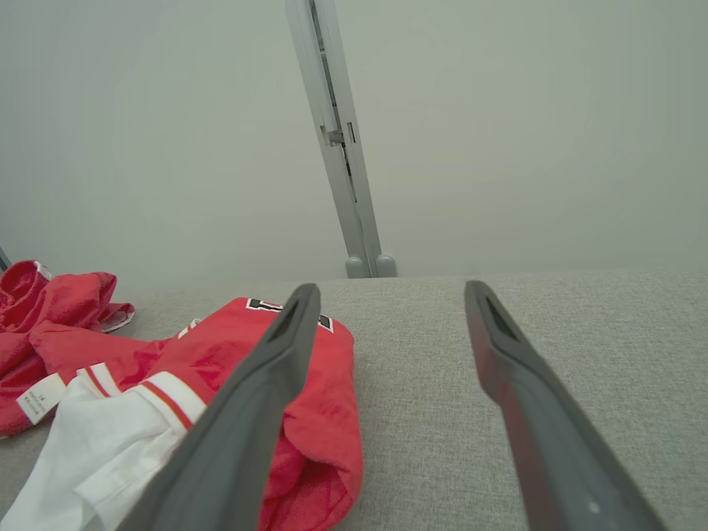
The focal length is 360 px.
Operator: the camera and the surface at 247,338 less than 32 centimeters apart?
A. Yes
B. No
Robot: A. Yes
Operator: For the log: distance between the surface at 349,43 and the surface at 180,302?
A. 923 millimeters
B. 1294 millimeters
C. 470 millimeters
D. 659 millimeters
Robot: C. 470 millimeters
